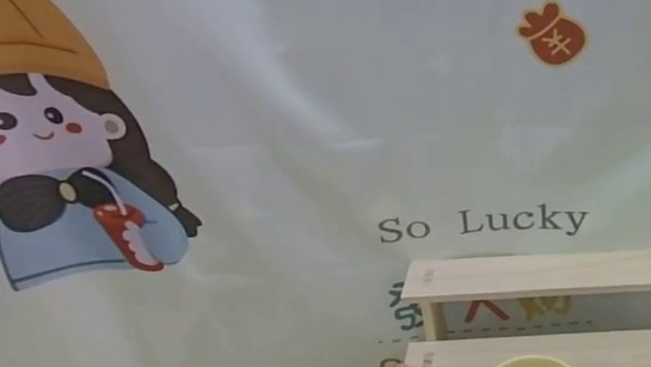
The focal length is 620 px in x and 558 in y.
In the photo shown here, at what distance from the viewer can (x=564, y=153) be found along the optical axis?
55.4 centimetres

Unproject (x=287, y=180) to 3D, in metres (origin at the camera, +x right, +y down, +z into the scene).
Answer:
(-0.032, -0.003, 0.620)

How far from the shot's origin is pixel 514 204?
0.60 meters

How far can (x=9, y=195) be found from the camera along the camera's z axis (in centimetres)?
69.2

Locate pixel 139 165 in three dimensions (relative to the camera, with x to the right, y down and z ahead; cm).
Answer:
(-16.3, -2.0, 64.8)

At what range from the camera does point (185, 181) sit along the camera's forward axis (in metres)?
0.64

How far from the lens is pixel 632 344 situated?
0.54 meters

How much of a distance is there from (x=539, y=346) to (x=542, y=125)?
24.4 cm

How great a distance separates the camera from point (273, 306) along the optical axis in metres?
0.71

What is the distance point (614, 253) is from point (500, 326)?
0.16 m

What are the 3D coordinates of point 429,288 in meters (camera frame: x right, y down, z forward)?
(0.100, 0.114, 0.607)

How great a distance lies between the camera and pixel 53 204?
2.318ft

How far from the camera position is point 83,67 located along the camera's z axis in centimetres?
60.8

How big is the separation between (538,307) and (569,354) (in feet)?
0.35

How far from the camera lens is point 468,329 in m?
0.69
